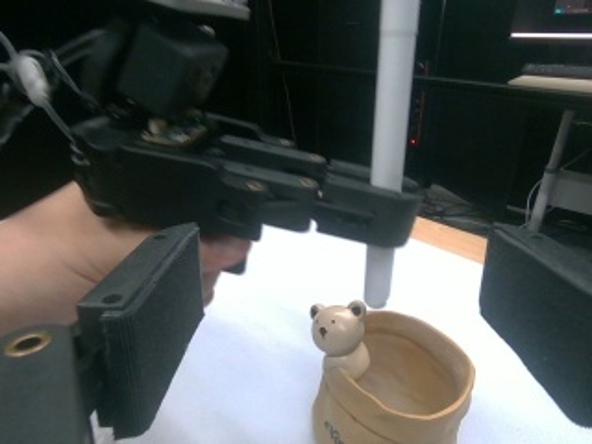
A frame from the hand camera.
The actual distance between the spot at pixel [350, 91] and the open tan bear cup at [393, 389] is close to 1399 mm.
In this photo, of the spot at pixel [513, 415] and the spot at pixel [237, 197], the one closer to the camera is the spot at pixel [237, 197].
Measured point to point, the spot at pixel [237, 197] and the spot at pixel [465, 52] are 2029 mm apart.
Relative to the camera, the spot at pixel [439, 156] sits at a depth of 2056 mm.
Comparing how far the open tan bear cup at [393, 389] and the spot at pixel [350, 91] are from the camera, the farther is the spot at pixel [350, 91].
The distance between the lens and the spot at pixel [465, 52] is 1836 mm.
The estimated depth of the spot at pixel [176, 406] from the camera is 274 mm.
